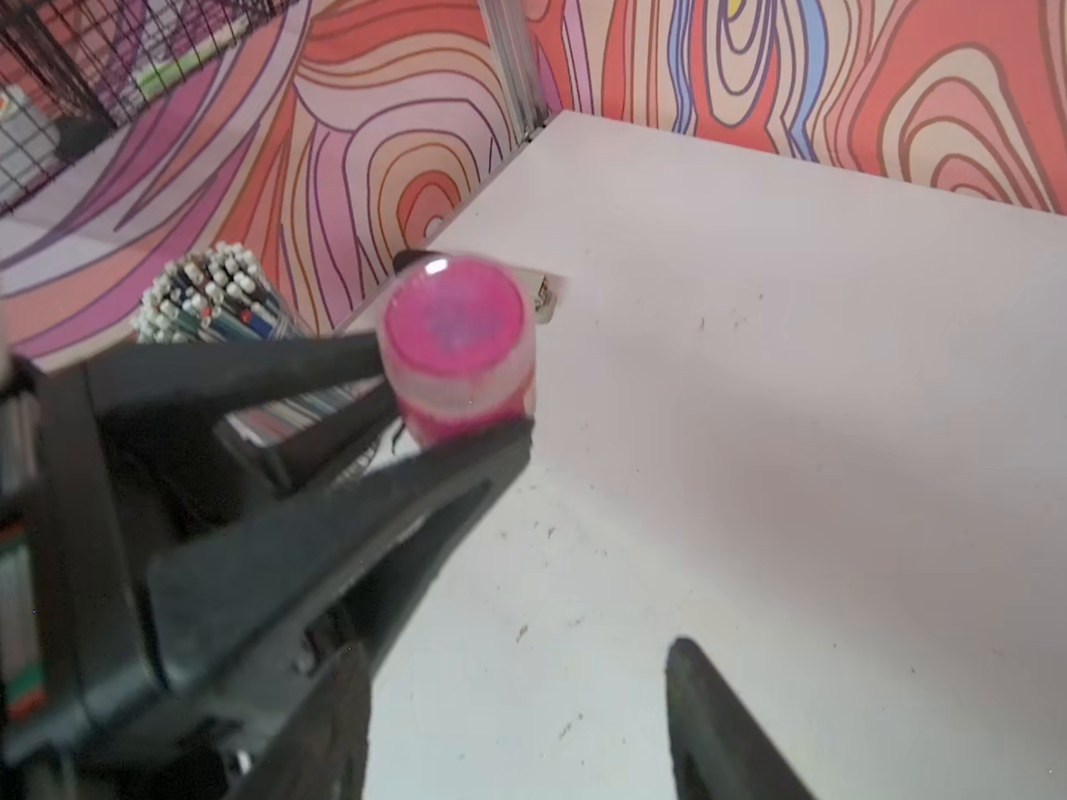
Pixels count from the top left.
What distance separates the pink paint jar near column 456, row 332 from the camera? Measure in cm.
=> 12 cm
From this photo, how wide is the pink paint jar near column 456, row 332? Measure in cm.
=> 3 cm
